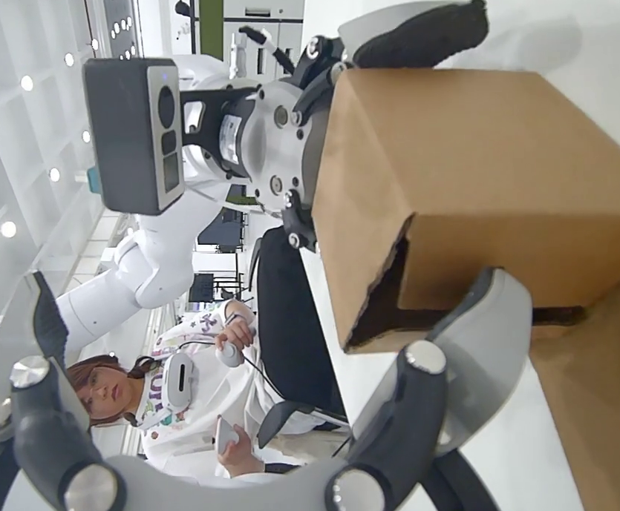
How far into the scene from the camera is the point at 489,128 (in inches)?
4.66

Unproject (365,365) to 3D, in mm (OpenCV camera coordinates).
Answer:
(53, 106, 360)

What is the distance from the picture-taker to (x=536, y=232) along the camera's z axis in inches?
3.95

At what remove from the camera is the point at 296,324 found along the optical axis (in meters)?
0.784

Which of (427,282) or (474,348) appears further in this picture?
(427,282)

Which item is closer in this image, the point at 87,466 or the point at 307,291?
the point at 87,466

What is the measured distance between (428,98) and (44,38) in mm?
7511

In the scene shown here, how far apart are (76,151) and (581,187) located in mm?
7613

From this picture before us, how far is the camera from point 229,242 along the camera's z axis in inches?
199.77

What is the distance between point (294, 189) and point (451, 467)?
0.149m

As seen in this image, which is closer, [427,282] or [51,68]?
[427,282]

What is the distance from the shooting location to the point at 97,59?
0.399ft

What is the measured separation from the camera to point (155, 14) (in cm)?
591.7

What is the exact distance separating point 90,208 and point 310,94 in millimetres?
7489

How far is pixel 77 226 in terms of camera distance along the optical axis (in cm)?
593.2

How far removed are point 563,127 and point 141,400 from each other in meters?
1.083

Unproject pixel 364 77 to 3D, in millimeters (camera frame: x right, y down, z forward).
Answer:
(20, -67, 134)

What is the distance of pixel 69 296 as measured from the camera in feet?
1.603

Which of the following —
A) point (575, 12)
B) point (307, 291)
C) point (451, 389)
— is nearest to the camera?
point (451, 389)

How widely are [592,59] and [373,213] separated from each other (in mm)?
94

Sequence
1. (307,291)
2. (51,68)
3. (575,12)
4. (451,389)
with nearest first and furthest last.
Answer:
1. (451,389)
2. (575,12)
3. (307,291)
4. (51,68)

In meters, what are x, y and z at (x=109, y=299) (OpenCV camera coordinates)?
(-0.304, 0.068, 0.495)

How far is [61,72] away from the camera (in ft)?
17.694
